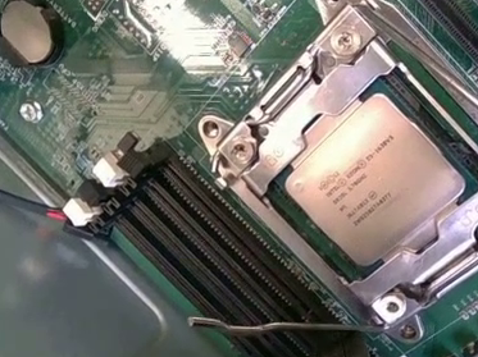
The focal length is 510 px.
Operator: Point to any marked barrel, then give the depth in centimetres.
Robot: marked barrel not found
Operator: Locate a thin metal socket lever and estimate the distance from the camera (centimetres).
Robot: [251, 329], 18.6 cm
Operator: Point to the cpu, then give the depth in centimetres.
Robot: [373, 195], 15.2 cm
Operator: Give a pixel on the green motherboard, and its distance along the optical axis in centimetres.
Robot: [187, 15], 15.6 cm
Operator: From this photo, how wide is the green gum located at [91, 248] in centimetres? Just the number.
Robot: not in this picture
